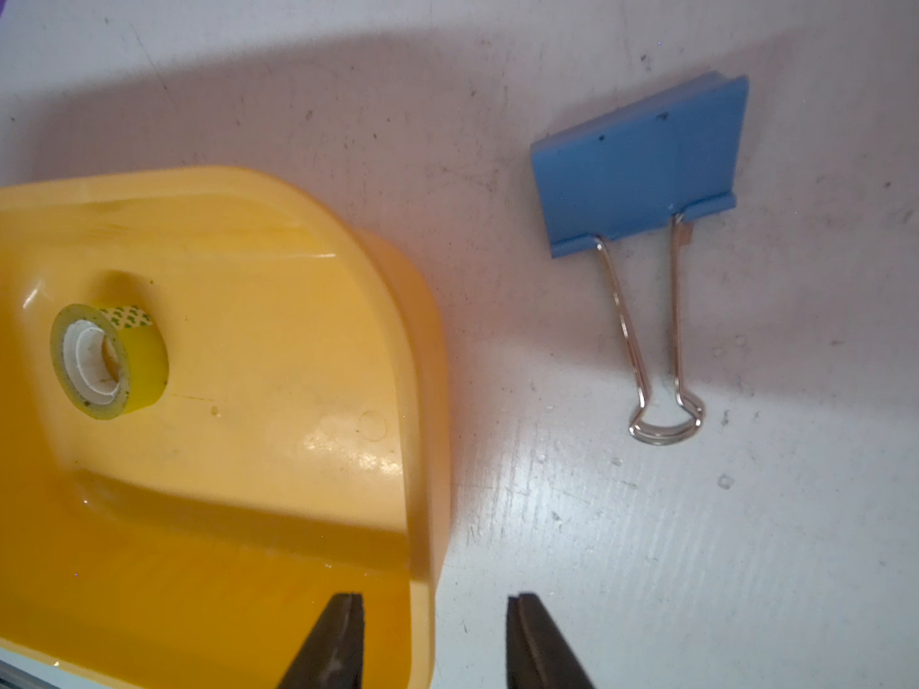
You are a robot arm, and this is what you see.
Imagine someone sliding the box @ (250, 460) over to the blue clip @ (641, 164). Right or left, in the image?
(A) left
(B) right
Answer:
B
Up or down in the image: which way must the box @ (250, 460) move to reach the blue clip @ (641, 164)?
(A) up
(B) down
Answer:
A
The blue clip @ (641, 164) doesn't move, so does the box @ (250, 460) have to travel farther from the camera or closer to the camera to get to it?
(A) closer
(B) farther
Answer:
A
